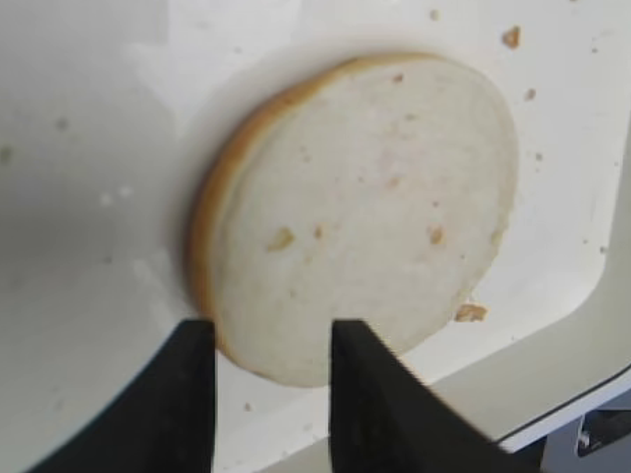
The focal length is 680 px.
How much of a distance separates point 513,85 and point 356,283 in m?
0.068

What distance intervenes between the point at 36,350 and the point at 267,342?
55 millimetres

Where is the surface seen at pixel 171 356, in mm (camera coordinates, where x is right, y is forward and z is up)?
(-21, 100, -18)

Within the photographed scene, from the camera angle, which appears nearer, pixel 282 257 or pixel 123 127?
pixel 123 127

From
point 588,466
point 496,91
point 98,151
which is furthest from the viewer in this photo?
point 588,466

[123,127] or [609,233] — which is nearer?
[123,127]

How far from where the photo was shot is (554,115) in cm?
20.1

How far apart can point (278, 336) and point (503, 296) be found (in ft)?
0.308

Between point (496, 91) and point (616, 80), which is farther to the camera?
point (616, 80)

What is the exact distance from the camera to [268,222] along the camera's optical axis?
154mm

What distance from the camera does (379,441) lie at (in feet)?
0.274

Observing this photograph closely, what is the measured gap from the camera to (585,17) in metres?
0.188

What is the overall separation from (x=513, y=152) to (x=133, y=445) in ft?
0.487

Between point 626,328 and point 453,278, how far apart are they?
0.089 meters

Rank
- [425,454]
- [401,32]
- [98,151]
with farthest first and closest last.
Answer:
[401,32], [98,151], [425,454]

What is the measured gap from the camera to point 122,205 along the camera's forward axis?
14.7cm

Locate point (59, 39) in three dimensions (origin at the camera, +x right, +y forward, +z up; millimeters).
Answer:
(-48, 124, 37)

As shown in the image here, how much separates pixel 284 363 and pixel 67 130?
0.082 metres

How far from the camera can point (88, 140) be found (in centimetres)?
13.6

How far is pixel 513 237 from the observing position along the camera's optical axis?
0.219 metres

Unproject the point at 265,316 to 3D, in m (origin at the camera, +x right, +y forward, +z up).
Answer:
(-0.012, 0.167, -0.019)

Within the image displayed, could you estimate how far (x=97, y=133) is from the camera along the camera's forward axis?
13.7cm

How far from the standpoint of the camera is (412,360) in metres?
0.227
